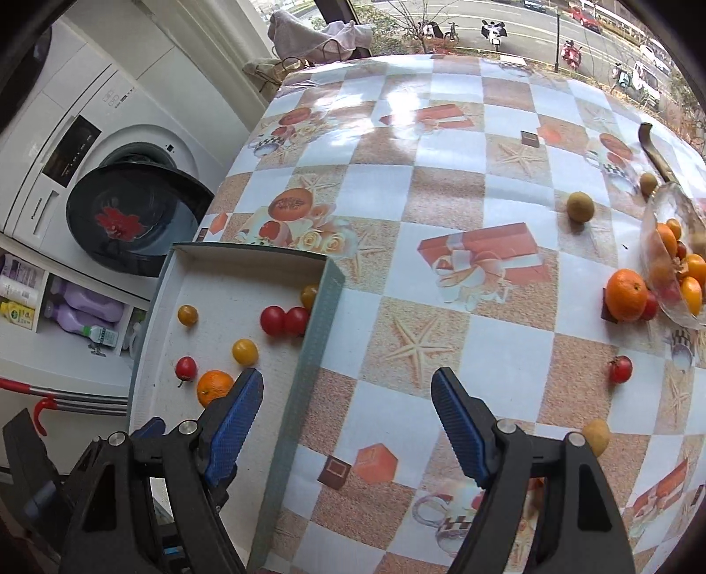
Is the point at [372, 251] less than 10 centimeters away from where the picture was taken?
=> no
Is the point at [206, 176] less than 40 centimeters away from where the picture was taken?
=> no
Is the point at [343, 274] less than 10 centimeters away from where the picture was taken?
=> no
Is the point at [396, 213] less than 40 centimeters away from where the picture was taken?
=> yes
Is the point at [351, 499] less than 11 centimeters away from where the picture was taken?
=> no
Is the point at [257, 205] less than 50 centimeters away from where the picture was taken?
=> yes
